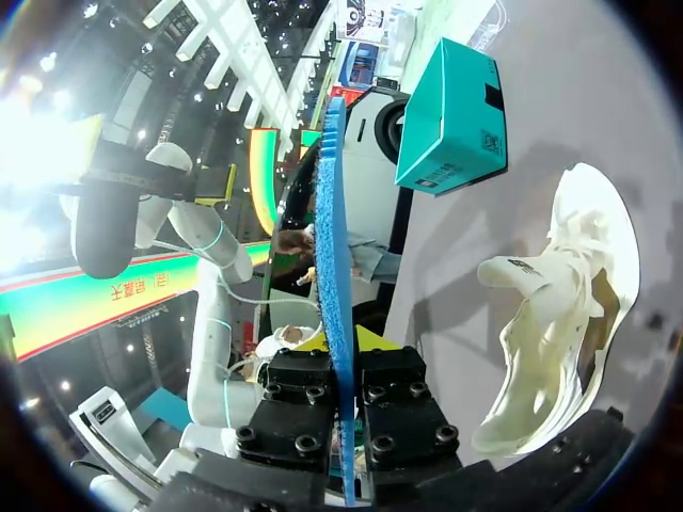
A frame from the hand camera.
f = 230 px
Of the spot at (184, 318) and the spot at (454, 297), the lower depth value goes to the spot at (454, 297).
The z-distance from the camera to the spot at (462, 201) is 0.49 m.
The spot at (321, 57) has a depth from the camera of 5.73 m.
